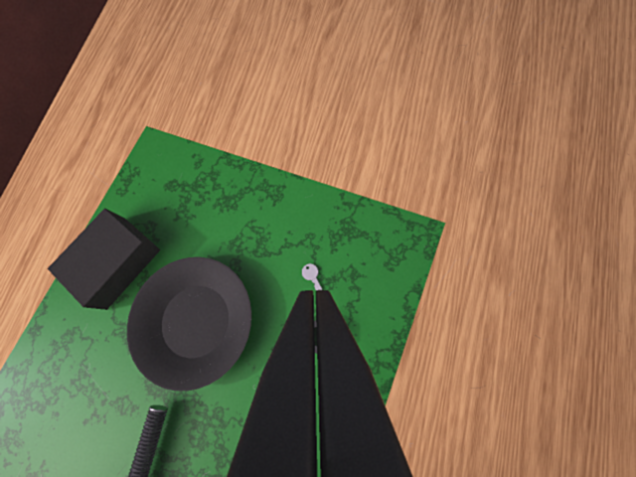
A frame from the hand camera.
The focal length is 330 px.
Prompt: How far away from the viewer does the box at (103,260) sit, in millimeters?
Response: roughly 391 mm

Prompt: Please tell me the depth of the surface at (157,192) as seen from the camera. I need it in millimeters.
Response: roughly 455 mm

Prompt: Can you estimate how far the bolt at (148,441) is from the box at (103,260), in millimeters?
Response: roughly 206 mm

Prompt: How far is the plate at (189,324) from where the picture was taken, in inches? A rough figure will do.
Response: roughly 15 in

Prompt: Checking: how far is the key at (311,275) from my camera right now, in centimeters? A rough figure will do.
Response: roughly 39 cm

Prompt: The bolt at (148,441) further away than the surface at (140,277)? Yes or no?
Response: no

